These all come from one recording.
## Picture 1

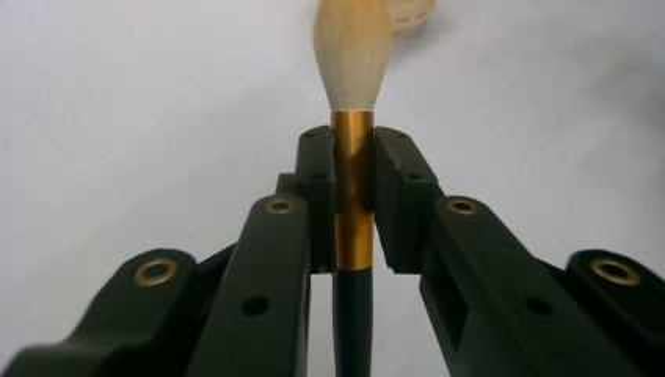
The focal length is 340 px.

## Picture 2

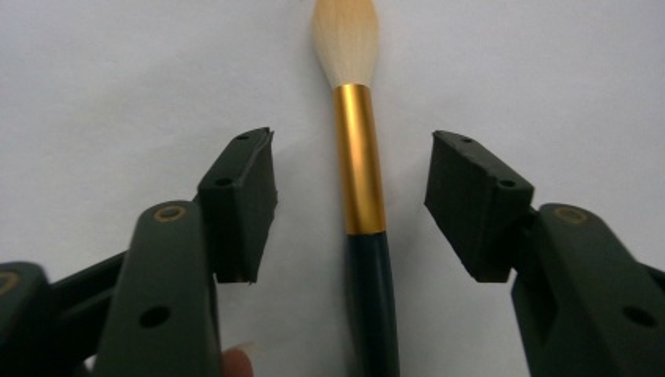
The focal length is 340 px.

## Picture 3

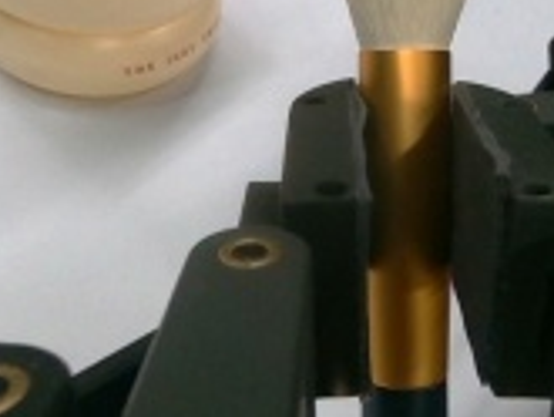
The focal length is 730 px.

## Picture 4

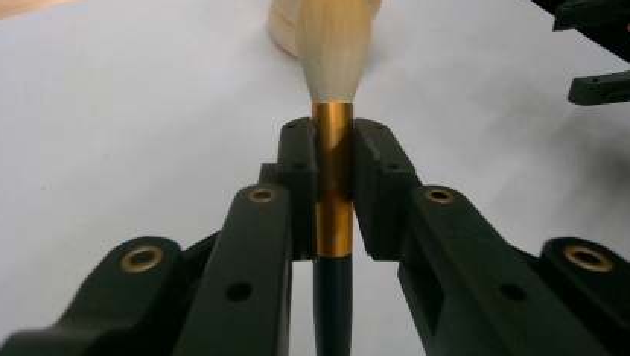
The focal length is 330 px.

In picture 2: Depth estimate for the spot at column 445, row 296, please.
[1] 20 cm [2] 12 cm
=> [2] 12 cm
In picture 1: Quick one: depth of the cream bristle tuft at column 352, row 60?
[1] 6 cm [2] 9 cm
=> [2] 9 cm
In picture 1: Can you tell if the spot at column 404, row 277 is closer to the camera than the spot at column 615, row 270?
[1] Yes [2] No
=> [2] No
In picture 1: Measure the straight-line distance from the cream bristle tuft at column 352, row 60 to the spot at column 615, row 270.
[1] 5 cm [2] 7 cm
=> [2] 7 cm
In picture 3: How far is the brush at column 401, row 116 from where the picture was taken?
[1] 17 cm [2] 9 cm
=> [2] 9 cm
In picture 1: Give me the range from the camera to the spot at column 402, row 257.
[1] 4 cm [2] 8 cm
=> [2] 8 cm
